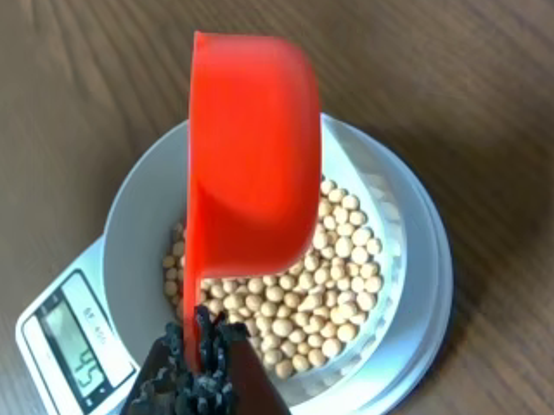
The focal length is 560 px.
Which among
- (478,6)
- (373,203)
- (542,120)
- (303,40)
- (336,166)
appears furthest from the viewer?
(303,40)

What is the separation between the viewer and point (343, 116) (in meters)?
0.303

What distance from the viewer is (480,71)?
11.41 inches

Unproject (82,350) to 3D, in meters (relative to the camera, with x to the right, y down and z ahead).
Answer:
(-0.104, 0.076, 0.290)

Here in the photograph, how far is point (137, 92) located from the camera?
34.6cm

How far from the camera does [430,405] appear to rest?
0.846ft

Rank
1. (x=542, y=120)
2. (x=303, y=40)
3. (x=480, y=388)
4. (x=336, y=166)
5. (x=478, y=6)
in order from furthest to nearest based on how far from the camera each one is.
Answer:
(x=303, y=40)
(x=478, y=6)
(x=542, y=120)
(x=480, y=388)
(x=336, y=166)

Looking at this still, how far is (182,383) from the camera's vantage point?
8.1 cm

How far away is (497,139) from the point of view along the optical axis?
0.279 metres

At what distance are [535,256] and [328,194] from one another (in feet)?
0.311

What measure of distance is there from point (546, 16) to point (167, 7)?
21.5 centimetres

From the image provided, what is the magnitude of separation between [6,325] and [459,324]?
255 mm

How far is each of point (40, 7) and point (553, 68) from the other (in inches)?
13.21

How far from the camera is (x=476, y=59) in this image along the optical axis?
0.292 metres

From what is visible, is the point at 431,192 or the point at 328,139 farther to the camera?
the point at 431,192

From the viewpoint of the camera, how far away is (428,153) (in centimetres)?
28.6

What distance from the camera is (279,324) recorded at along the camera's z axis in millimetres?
232

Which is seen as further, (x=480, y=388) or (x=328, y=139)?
(x=480, y=388)

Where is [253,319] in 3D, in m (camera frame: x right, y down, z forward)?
(-0.011, 0.046, 0.236)

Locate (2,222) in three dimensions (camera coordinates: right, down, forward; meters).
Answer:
(-0.182, 0.010, 0.351)

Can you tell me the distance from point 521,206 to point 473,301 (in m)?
0.048

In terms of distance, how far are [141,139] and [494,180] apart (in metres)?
0.193
